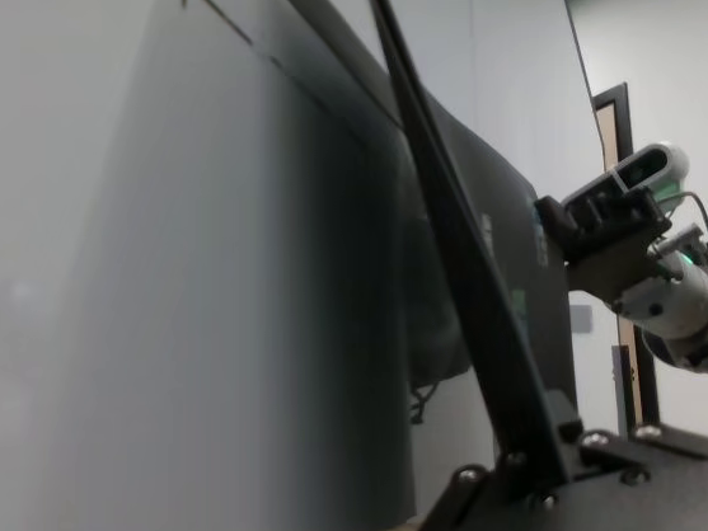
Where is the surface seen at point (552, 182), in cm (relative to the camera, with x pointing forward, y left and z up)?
(73.6, -19.0, 8.0)

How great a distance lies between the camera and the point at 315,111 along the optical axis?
23.0 cm

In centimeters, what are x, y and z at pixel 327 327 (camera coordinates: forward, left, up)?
(19.7, 0.7, -1.6)

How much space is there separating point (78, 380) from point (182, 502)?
0.039 m

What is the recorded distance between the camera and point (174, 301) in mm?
163

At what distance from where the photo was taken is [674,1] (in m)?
2.375

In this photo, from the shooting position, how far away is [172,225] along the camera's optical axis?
16.4cm

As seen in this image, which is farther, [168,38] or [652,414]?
[652,414]

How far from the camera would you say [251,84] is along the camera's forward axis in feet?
0.645

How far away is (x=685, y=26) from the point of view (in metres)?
2.331

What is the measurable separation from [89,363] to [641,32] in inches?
103.17

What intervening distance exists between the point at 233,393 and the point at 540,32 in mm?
668

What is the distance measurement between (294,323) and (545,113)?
611mm

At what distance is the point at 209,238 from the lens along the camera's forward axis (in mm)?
175

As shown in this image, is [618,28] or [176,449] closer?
[176,449]

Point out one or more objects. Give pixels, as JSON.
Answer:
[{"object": "poster", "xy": [498, 247]}]

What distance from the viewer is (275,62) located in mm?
209

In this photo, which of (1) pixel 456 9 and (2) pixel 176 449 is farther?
(1) pixel 456 9
